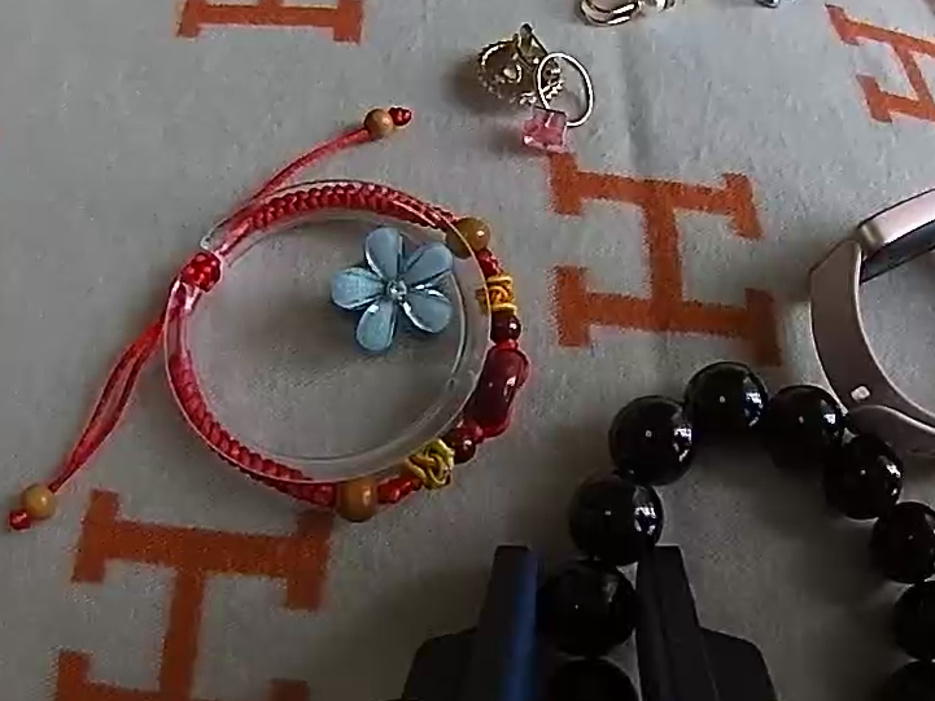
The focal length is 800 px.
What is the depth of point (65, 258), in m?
0.133
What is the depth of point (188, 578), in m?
0.118
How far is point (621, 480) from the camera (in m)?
0.129
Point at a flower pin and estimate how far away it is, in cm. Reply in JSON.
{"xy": [393, 281], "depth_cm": 13.2}
